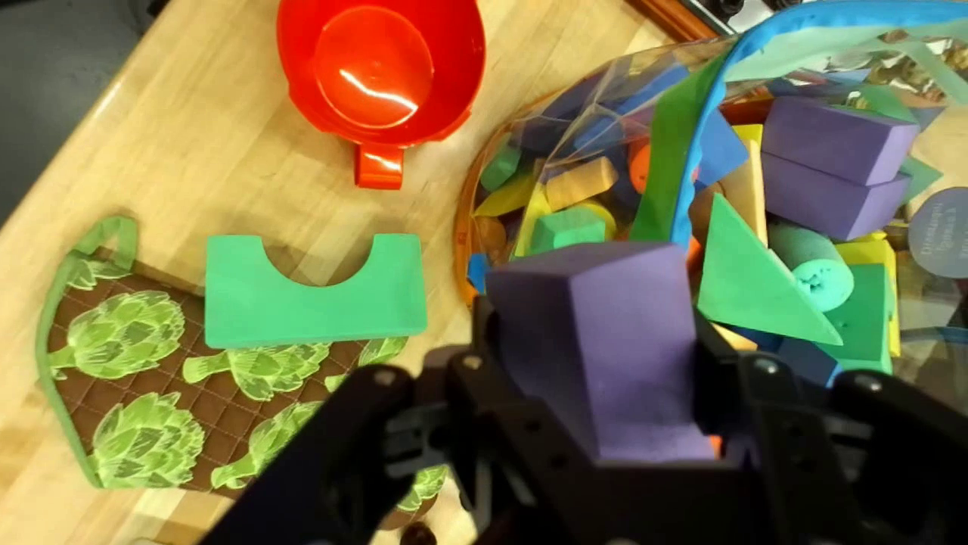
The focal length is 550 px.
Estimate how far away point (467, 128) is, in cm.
46.5
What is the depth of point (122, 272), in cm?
38.8
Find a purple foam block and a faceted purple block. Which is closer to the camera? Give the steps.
Purple foam block: at (848, 142), depth ~ 33.6 cm
Faceted purple block: at (590, 300), depth ~ 13.2 cm
Depths: 13.2 < 33.6
Closer: faceted purple block
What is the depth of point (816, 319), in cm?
30.4
